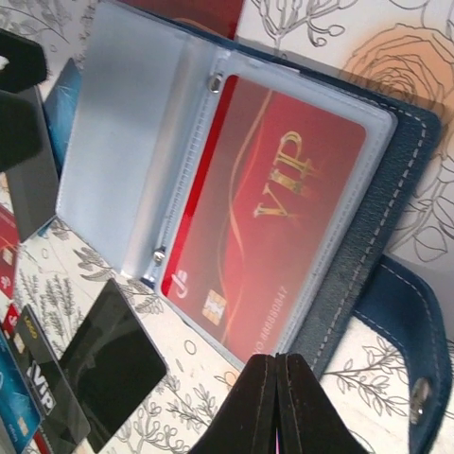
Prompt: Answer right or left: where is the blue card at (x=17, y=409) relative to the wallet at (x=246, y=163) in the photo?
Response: left

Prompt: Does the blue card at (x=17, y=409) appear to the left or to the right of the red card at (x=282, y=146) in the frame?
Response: left

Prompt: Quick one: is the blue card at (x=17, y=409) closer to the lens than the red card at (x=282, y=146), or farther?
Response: farther

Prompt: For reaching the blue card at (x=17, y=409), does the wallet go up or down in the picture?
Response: down

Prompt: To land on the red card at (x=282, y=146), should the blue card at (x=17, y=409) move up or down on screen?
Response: up

